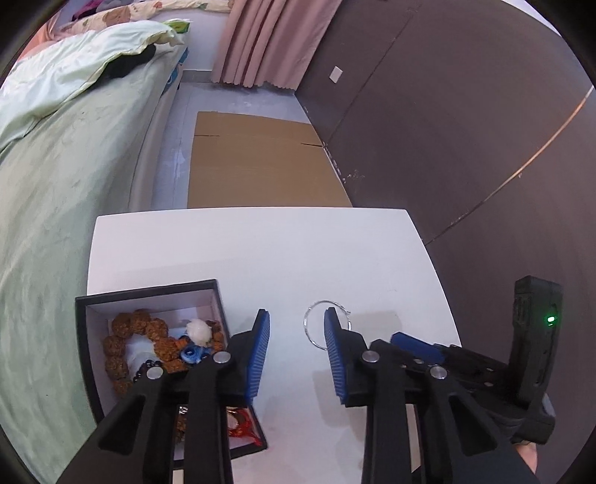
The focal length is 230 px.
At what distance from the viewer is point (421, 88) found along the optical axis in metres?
0.58

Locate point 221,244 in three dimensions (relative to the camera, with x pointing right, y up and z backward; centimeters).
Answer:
(-7.7, 1.0, -22.1)

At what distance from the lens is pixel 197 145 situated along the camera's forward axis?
87.7cm

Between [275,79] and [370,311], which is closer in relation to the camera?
[370,311]

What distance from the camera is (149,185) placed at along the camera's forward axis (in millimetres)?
520

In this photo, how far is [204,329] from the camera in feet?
0.46

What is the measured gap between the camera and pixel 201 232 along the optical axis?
0.715 ft

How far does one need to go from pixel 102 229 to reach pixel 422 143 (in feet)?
2.88

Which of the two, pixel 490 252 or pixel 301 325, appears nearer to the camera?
pixel 301 325

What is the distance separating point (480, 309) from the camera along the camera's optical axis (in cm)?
50.6

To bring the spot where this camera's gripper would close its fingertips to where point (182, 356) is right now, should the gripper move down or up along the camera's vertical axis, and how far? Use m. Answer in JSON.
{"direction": "down", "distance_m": 0.036}

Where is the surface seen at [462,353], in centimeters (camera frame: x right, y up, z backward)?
(15.7, -9.4, -16.2)

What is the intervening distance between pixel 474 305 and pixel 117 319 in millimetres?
788

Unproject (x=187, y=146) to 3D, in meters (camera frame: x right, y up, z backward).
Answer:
(-0.492, 0.486, -0.856)

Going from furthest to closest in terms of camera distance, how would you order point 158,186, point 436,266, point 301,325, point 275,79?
point 275,79 > point 158,186 > point 436,266 > point 301,325

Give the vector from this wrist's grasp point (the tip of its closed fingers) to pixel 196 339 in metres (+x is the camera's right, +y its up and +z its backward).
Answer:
(-0.069, -0.023, -0.007)

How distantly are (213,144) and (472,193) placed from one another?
3.413 feet

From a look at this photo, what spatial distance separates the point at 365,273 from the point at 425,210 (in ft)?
1.87

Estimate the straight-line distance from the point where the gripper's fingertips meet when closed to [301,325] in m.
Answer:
0.09

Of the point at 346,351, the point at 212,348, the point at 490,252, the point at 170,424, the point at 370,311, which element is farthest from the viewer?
the point at 490,252

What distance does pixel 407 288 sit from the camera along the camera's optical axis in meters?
0.29

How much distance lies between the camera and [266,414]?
16.2cm

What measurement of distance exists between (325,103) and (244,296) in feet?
4.34

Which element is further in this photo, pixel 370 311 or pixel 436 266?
pixel 436 266

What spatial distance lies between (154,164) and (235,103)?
84.5 centimetres

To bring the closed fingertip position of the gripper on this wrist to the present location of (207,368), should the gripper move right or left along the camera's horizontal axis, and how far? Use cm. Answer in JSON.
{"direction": "left", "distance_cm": 3.2}

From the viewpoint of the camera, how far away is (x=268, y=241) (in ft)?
0.80
